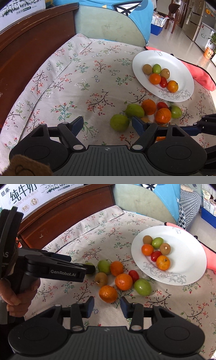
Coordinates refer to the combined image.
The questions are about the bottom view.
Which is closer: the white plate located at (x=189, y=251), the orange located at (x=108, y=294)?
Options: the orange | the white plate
the orange

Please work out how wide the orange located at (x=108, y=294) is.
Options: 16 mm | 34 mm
34 mm

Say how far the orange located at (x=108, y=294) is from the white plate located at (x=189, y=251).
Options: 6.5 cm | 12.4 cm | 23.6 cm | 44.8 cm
23.6 cm

